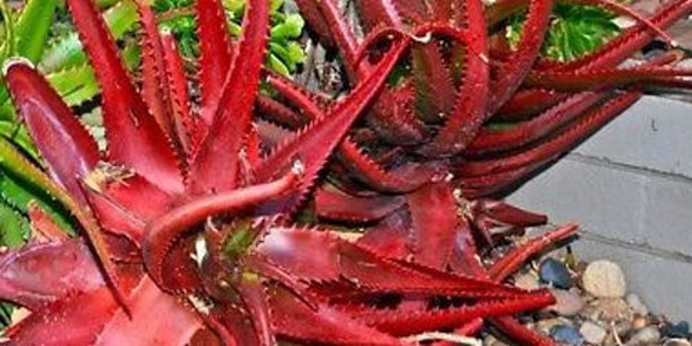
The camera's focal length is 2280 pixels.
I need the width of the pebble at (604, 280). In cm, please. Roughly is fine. 4 centimeters.
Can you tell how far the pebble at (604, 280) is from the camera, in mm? 2551 millimeters.
